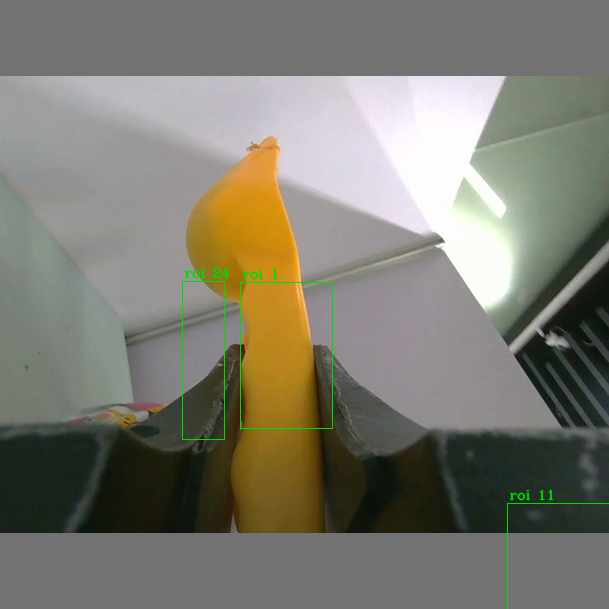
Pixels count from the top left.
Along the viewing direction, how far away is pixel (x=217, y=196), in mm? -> 170 millimetres
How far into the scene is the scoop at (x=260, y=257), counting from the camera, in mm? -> 159 millimetres
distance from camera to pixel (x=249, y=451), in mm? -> 102 millimetres
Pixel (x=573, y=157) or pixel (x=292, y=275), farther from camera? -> pixel (x=573, y=157)
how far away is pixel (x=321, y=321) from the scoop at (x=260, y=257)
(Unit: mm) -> 955 millimetres
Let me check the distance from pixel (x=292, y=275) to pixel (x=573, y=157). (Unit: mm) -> 1528 millimetres
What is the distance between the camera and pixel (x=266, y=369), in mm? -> 120 millimetres
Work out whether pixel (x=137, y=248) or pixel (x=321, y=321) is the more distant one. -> pixel (x=321, y=321)
